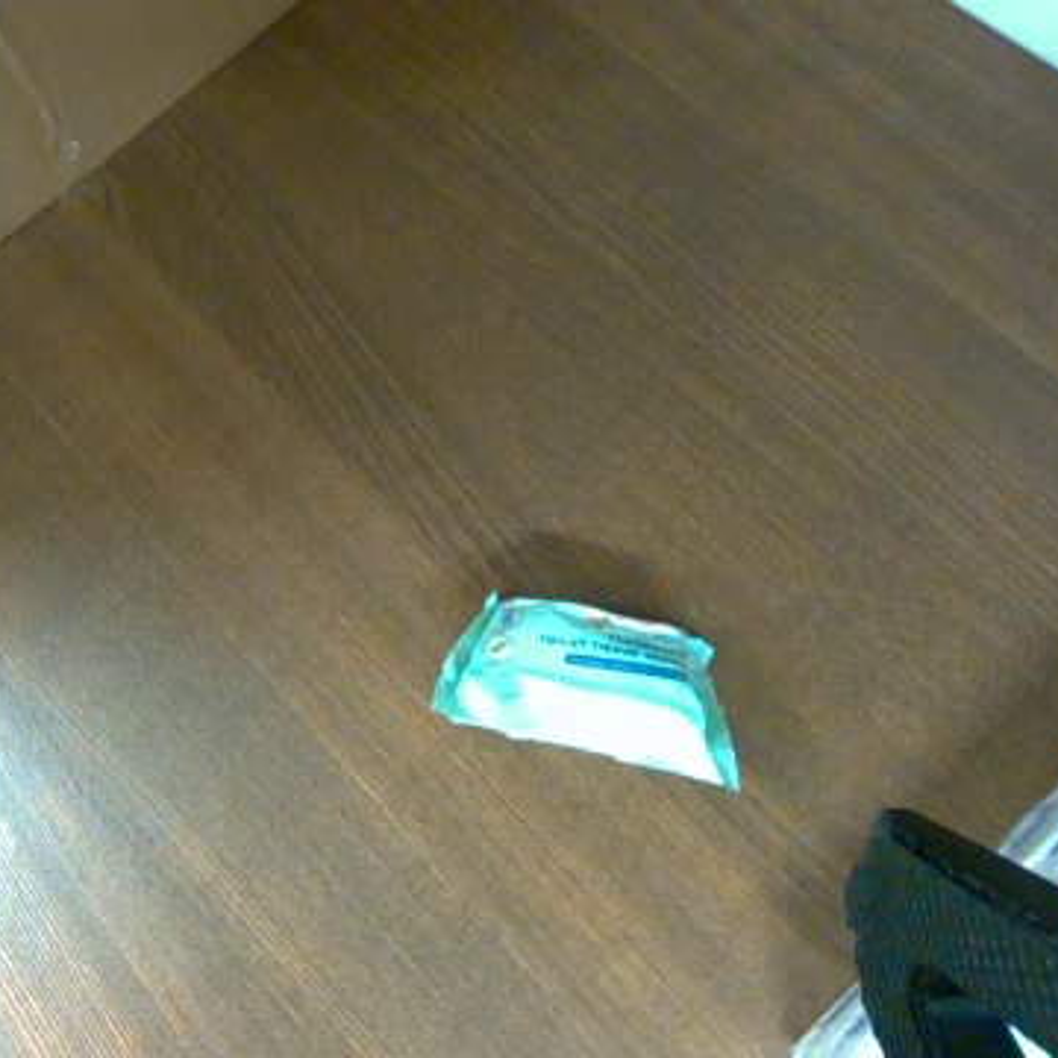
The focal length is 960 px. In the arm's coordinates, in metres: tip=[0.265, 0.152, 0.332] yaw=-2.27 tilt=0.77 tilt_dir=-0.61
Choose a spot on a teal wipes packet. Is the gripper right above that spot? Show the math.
Teal wipes packet: pixel (580, 677)
Spot straight below the gripper: (456, 845)
Error right in the picture: about 0.053 m
Error up in the picture: about 0.066 m
Picture right, in the arm's axes = (cos(yaw), sin(yaw)) = (cos(-2.27), sin(-2.27)) = (-0.644, -0.765)
Picture up, in the arm's axes = (-sin(yaw), cos(yaw)) = (0.765, -0.644)
Move = error right * picture right + error up * picture up = 0.053 * (-0.644, -0.765) + 0.066 * (0.765, -0.644) = (0.016, -0.083) m
Goal = tip + move = (0.265, 0.152) + (0.016, -0.083) = (0.281, 0.069) m
Length of the move = sqrt(0.016^2 + (-0.083)^2) = 0.085 m
Lined up (within 0.02 m)? 0.085 >= 0.02, so no
